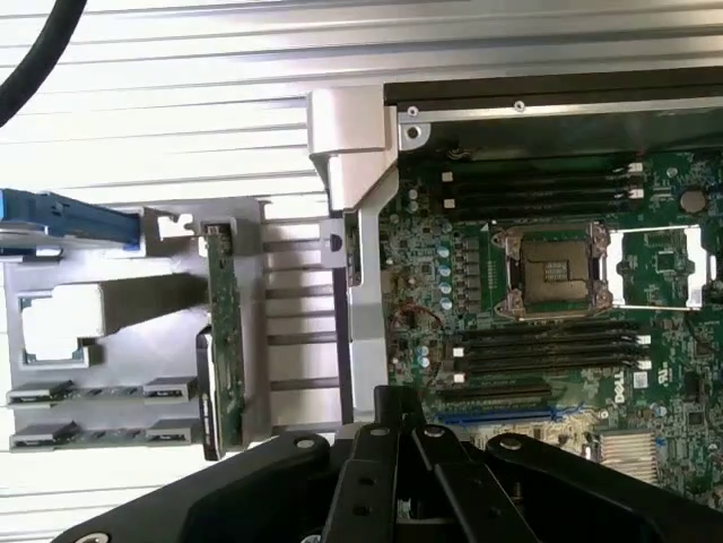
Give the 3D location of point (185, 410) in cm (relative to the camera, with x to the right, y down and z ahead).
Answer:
(-14.6, 11.1, 36.9)

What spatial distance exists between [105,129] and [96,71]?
1.92 inches

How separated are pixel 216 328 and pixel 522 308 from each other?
0.24 m

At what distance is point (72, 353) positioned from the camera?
1.180 ft

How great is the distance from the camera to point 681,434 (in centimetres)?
37.1

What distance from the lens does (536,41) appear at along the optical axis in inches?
14.57

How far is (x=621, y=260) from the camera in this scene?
0.36m

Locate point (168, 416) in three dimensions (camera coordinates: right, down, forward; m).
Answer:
(-0.161, 0.117, 0.370)

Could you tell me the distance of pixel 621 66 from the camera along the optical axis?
370mm

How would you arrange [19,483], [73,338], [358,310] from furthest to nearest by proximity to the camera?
[19,483] → [73,338] → [358,310]

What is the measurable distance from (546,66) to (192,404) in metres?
0.41

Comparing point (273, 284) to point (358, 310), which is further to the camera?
point (273, 284)

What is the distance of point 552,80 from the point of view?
0.678 ft

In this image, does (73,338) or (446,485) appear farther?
(73,338)

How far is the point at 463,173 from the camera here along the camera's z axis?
0.35 metres

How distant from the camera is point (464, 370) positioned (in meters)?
0.36

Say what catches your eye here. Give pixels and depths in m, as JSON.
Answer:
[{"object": "CPU socket", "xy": [552, 273], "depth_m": 0.361}]

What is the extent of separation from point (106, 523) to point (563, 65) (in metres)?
0.43
